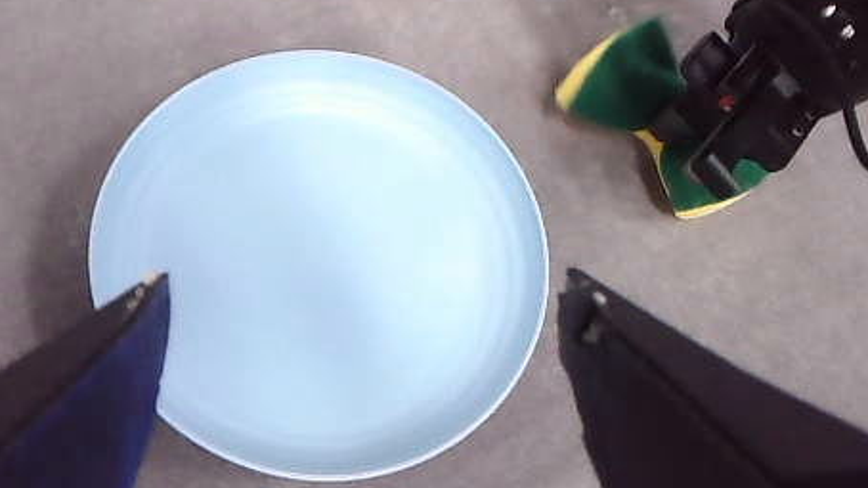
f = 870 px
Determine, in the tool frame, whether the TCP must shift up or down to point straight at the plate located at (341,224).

down

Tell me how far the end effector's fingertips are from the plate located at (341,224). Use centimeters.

28 centimeters

